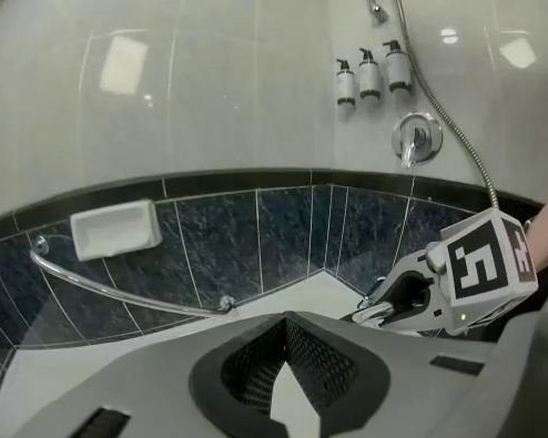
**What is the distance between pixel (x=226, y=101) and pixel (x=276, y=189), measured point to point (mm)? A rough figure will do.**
297 mm

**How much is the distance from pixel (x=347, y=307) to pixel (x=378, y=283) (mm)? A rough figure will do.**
182 mm

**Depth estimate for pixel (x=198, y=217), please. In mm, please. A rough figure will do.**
442 mm

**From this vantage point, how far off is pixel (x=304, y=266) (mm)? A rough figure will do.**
707 mm

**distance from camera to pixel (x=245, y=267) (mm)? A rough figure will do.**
558 mm

